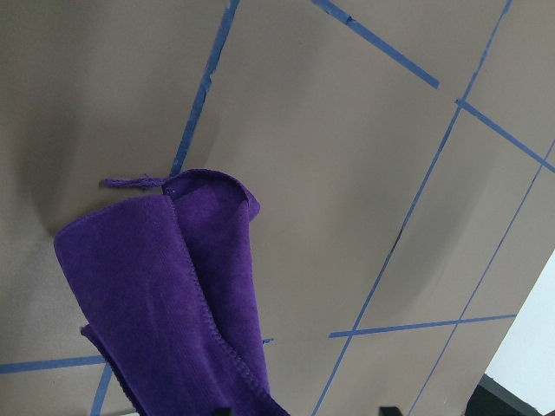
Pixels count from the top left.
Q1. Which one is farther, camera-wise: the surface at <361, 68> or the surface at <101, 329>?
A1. The surface at <361, 68>.

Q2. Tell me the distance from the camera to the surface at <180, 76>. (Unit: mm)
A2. About 337 mm.

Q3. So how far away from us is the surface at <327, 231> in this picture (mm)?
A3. About 531 mm.

